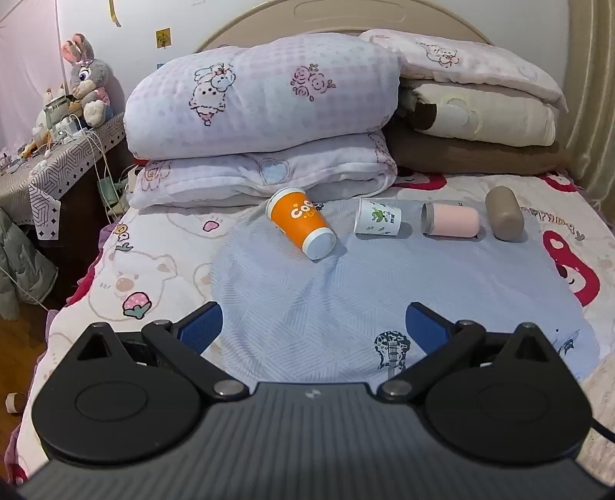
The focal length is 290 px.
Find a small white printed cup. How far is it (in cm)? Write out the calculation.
Position in the image: (378, 222)
Edge pixels: (375, 234), (381, 204)
Size in the image = √((381 − 375)² + (234 − 204)²) = 31 px
Actual size ≈ 5.6 cm
Distance from the camera = focal length × actual size ÷ size in the image = 290 × 5.6 ÷ 31 = 52.4 cm
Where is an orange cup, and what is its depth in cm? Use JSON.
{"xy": [302, 223], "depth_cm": 49.4}
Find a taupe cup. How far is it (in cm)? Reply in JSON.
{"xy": [504, 218], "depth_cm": 47.1}
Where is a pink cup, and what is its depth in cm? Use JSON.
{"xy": [451, 220], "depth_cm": 49.0}
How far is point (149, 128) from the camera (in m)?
0.522
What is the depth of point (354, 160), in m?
0.602
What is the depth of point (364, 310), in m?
0.417
